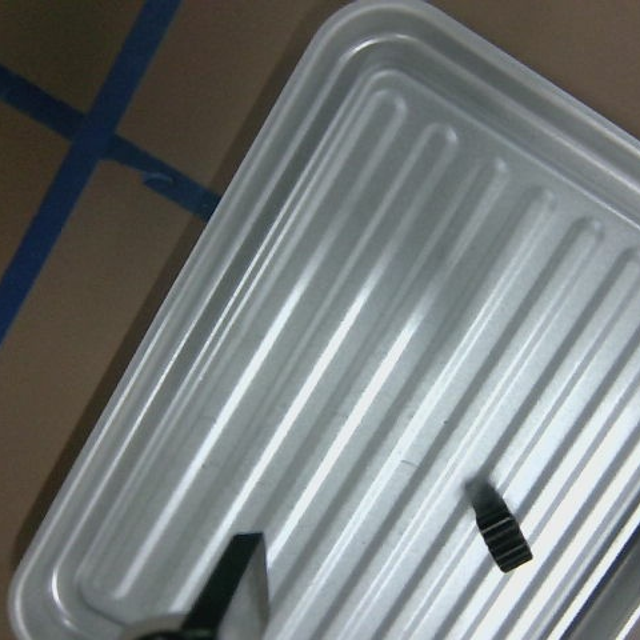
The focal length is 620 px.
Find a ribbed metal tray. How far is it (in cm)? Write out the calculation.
Pixel: (448, 283)
Edges: (172, 291), (635, 553)
Size in pixels = sqrt((635 - 172)^2 + (553 - 291)^2) = 532 px
True size: about 19.1 cm
Distance = focal length * true size / size in pixels = 620 * 19.1 / 532 = 22.3 cm
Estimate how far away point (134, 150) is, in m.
0.20
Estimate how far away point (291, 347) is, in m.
0.21
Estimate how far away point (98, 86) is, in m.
0.20
